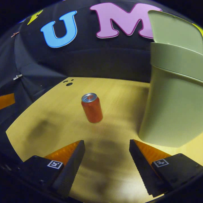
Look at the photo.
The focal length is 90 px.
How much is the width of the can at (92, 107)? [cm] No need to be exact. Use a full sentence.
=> The real width of the can at (92, 107) is roughly 6 cm.
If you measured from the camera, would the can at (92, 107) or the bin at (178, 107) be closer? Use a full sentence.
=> Out of the can at (92, 107) and the bin at (178, 107), closest to the camera is the bin.
